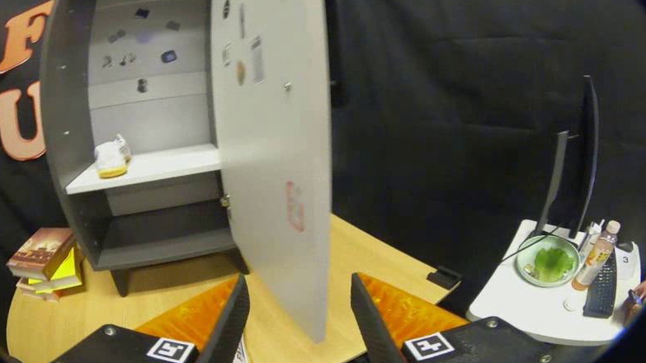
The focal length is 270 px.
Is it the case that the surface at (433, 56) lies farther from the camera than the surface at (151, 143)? yes
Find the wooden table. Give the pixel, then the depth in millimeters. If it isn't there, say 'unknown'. (136, 309), 412mm
